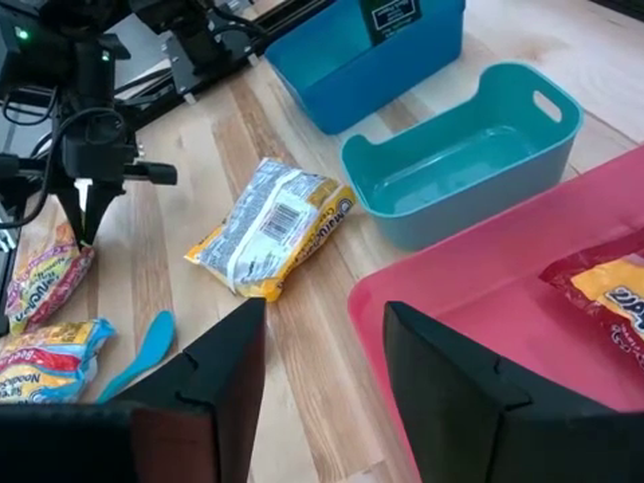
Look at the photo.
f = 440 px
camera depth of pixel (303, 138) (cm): 48
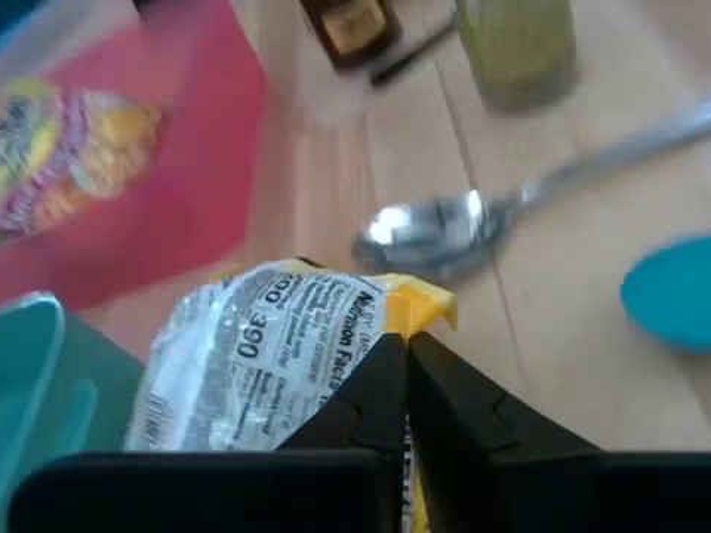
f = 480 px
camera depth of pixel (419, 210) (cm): 19
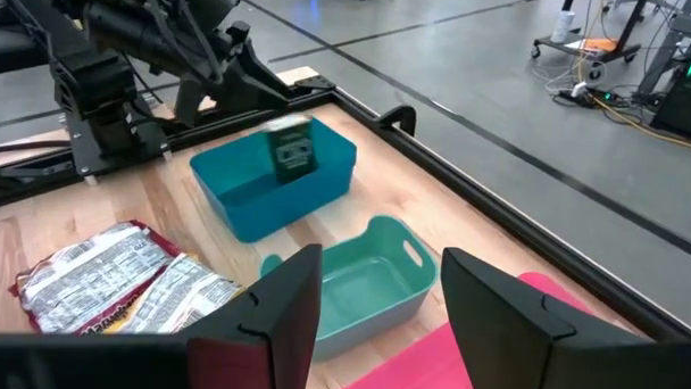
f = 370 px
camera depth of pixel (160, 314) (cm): 33
